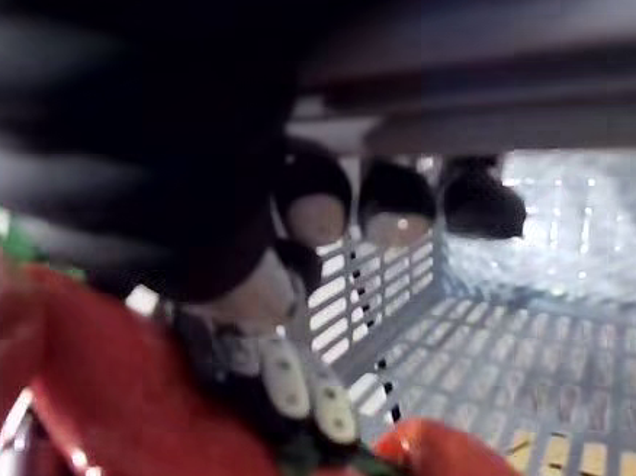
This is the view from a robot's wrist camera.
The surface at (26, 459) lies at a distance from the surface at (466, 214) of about 12 centimeters.
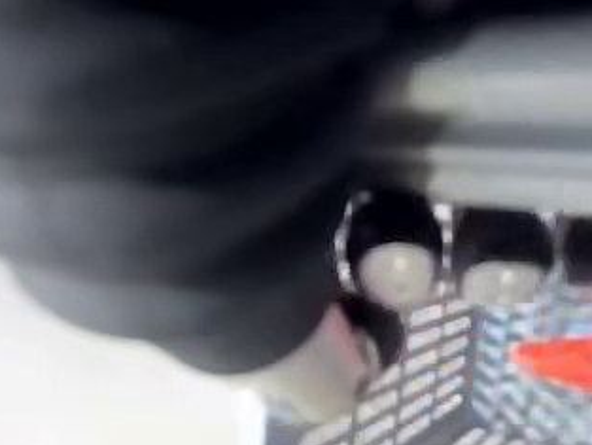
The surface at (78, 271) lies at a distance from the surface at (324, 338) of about 4 centimeters.
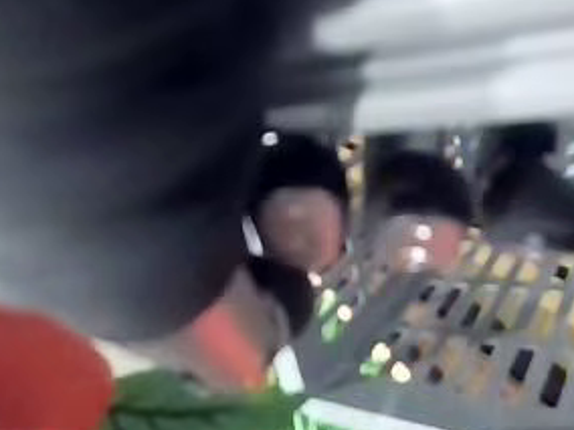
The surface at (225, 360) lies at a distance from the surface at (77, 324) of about 3 centimeters.
